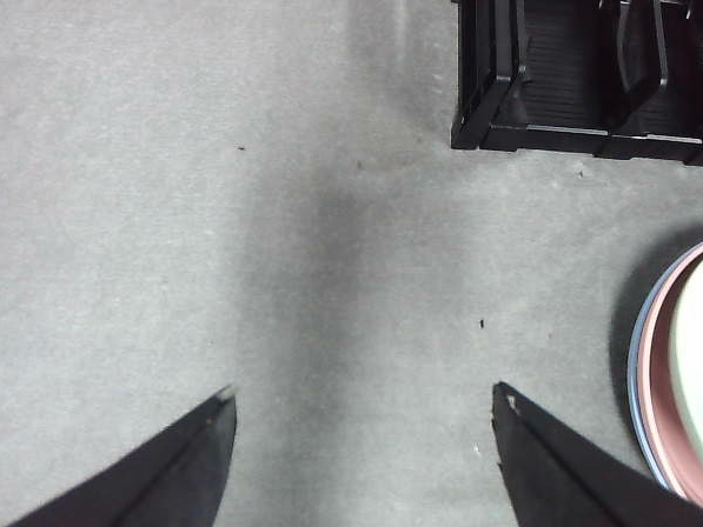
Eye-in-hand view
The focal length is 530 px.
Using clock directions with 12 straight ahead, is the pink plate located at (682,469) nearer 3 o'clock or 9 o'clock for someone behind the camera facing the same way?
3 o'clock
Which image half, right or left, should the arm drop a lid in so it shares a side with the part of the pink plate located at (682,469)?
right
